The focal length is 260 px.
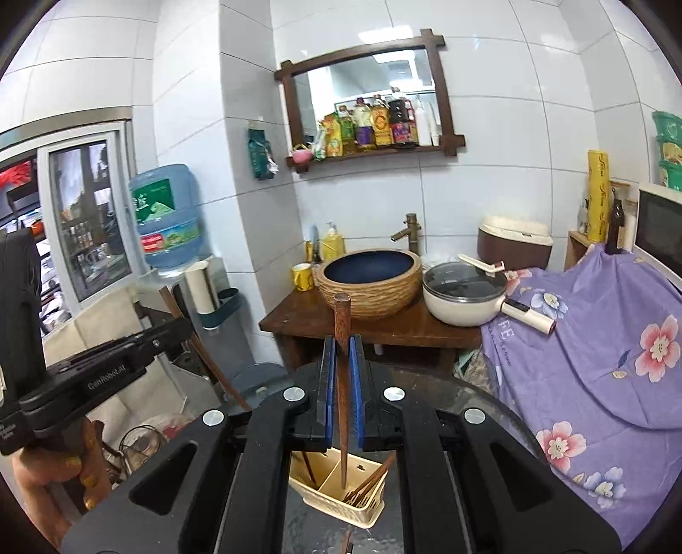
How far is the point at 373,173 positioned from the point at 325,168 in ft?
0.740

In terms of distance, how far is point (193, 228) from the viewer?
89.1 cm

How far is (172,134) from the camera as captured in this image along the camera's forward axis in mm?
858

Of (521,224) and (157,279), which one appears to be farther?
(157,279)

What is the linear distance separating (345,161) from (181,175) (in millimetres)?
689

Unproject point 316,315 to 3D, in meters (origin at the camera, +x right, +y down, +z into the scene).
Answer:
(-0.092, 0.152, 0.977)

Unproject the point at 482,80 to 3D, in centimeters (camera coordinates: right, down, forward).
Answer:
(58.1, -79.4, 73.0)

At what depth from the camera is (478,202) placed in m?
0.956

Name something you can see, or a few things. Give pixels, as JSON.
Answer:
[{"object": "purple floral cloth", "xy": [597, 362]}, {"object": "dark round glass table", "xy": [503, 409]}, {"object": "cream basket", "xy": [336, 496]}]

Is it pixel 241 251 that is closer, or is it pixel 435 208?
pixel 241 251

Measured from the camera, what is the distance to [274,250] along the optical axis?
108.7cm

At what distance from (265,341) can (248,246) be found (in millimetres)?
440

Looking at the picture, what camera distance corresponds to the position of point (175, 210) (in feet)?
2.594

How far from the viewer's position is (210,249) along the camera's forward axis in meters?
1.007

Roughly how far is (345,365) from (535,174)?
1.157 m

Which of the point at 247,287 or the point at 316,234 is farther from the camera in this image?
the point at 316,234

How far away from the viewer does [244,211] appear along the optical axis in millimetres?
911

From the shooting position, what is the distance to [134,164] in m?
0.842
